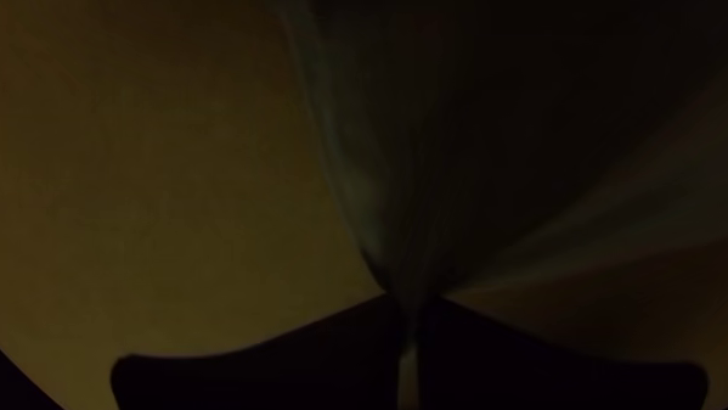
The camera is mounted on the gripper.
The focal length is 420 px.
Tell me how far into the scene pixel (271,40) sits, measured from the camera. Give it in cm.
7.8
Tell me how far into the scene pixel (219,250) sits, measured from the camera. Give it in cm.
11.1
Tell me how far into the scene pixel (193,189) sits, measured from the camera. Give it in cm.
10.0
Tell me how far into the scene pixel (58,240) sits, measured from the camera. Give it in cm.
11.6
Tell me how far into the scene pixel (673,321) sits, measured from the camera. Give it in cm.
12.1
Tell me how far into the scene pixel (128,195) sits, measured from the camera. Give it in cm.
10.3
